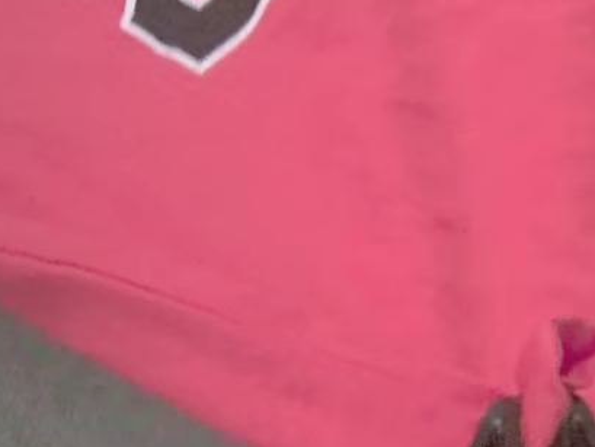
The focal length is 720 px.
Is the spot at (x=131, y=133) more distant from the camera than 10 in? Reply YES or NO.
NO.

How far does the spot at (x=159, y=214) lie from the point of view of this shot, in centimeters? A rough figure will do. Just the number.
19

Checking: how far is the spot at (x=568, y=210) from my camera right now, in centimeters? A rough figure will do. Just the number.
16

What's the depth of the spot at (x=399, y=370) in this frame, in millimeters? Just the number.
157

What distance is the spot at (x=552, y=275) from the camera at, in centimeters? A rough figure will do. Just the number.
16

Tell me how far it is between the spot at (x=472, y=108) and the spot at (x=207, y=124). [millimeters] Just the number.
66

